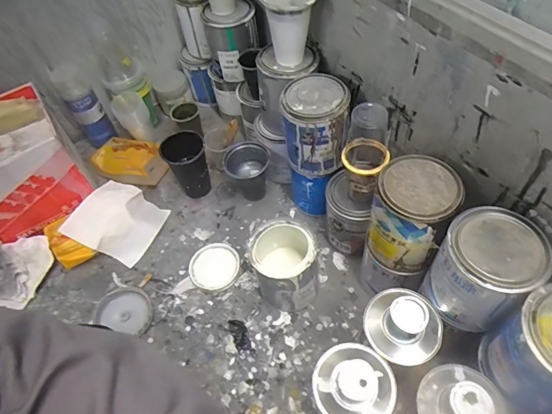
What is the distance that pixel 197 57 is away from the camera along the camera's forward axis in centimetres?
92.5

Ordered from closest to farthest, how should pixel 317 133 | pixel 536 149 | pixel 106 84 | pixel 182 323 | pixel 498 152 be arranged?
1. pixel 536 149
2. pixel 498 152
3. pixel 317 133
4. pixel 182 323
5. pixel 106 84

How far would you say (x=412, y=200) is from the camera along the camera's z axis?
48.5 cm

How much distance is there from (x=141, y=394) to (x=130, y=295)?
48.8 cm

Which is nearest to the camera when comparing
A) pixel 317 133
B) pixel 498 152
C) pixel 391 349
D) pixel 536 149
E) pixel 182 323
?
pixel 536 149

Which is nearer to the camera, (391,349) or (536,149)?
(536,149)

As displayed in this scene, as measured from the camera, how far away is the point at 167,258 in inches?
30.92

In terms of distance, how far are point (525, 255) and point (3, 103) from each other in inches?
37.20

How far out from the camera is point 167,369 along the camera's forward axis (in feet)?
0.973

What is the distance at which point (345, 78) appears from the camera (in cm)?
66.6

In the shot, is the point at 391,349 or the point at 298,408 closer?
the point at 391,349

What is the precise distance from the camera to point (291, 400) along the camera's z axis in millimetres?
615

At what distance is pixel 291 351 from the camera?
2.150 ft

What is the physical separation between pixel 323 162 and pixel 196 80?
46.0cm

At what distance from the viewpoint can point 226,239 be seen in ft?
2.599

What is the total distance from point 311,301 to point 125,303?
0.336m

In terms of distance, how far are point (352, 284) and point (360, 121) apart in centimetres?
31.4

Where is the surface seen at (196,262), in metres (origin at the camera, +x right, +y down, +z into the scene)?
(-0.153, 0.107, 0.768)

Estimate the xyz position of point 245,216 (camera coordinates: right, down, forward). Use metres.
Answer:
(-0.065, 0.019, 0.835)

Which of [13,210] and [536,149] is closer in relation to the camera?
[536,149]

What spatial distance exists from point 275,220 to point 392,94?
0.264 metres

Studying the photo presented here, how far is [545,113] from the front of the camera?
38.9 cm

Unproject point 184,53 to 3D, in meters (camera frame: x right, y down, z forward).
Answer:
(-0.215, -0.364, 0.938)
